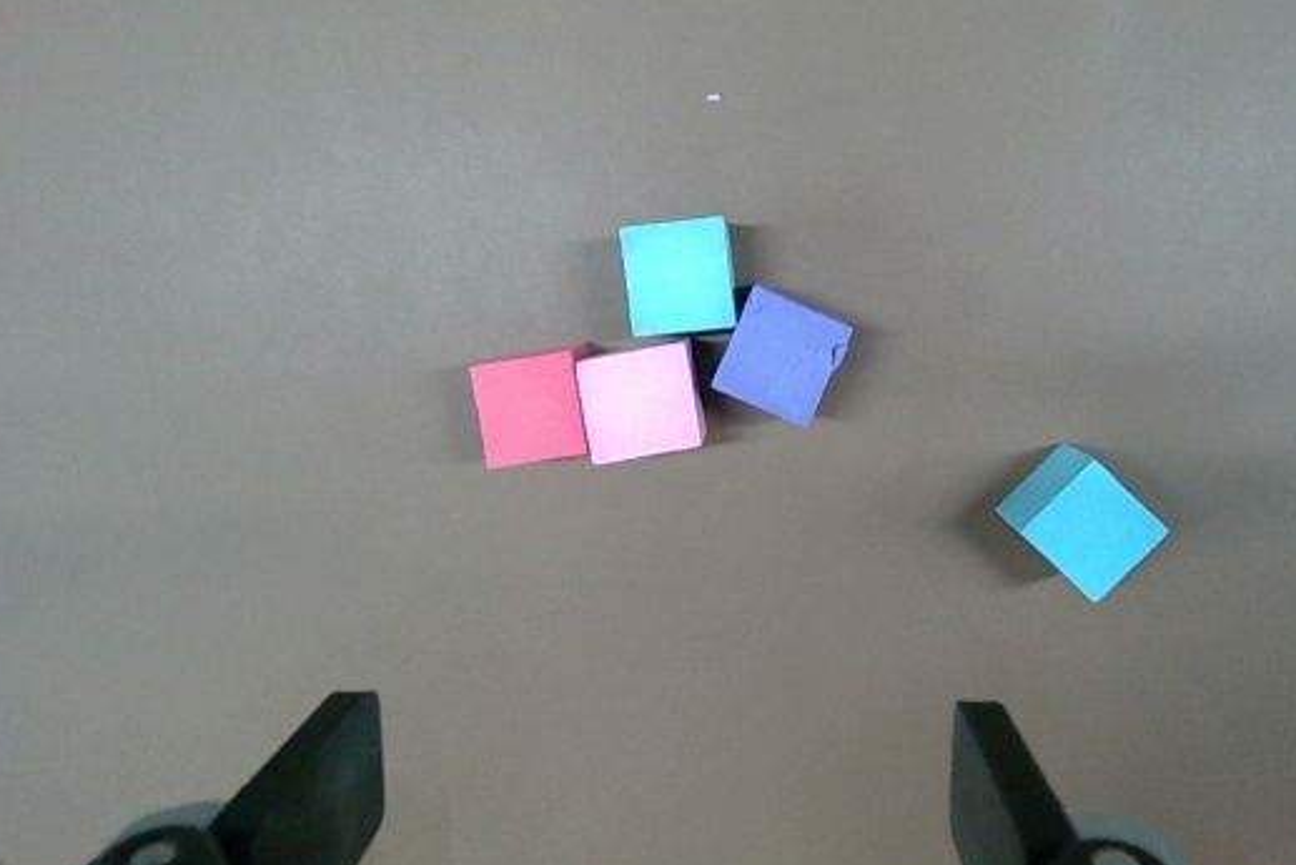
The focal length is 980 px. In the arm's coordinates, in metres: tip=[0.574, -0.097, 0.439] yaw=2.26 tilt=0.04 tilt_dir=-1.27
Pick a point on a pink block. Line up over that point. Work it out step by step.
Pink block: at (640, 399)
Where the gripper would land: (741, 431)
Error right in the picture: about -0.055 m
Error up in the picture: about 0.026 m
Picture right, in the arm's axes = (cos(yaw), sin(yaw)) = (cos(2.26), sin(2.26)) = (-0.636, 0.772)
Picture up, in the arm's axes = (-sin(yaw), cos(yaw)) = (-0.772, -0.636)
Move = error right * picture right + error up * picture up = -0.055 * (-0.636, 0.772) + 0.026 * (-0.772, -0.636) = (0.015, -0.059) m
New position = tip + move = (0.574, -0.097) + (0.015, -0.059) = (0.589, -0.156) m
Distance to move = sqrt(0.015^2 + (-0.059)^2) = 0.061 m
Lined up before the move (within 0.02 m)? 0.061 >= 0.02, so no
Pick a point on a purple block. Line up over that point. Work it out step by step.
Purple block: at (785, 349)
Where the gripper would land: (741, 431)
Error right in the picture: about 0.027 m
Error up in the picture: about 0.053 m
Picture right, in the arm's axes = (cos(yaw), sin(yaw)) = (cos(2.26), sin(2.26)) = (-0.636, 0.772)
Picture up, in the arm's axes = (-sin(yaw), cos(yaw)) = (-0.772, -0.636)
Move = error right * picture right + error up * picture up = 0.027 * (-0.636, 0.772) + 0.053 * (-0.772, -0.636) = (-0.058, -0.013) m
New position = tip + move = (0.574, -0.097) + (-0.058, -0.013) = (0.516, -0.110) m
Distance to move = sqrt((-0.058)^2 + (-0.013)^2) = 0.059 m
Lined up before the move (within 0.02 m)? 0.059 >= 0.02, so no
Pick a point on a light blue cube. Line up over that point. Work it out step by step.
Light blue cube: at (1069, 510)
Where the gripper would land: (741, 431)
Error right in the picture: about 0.186 m
Error up in the picture: about -0.040 m
Picture right, in the arm's axes = (cos(yaw), sin(yaw)) = (cos(2.26), sin(2.26)) = (-0.636, 0.772)
Picture up, in the arm's axes = (-sin(yaw), cos(yaw)) = (-0.772, -0.636)
Move = error right * picture right + error up * picture up = 0.186 * (-0.636, 0.772) + (-0.040) * (-0.772, -0.636) = (-0.087, 0.169) m
New position = tip + move = (0.574, -0.097) + (-0.087, 0.169) = (0.487, 0.072) m
Distance to move = sqrt((-0.087)^2 + 0.169^2) = 0.190 m
Lined up before the move (within 0.02 m)? 0.190 >= 0.02, so no
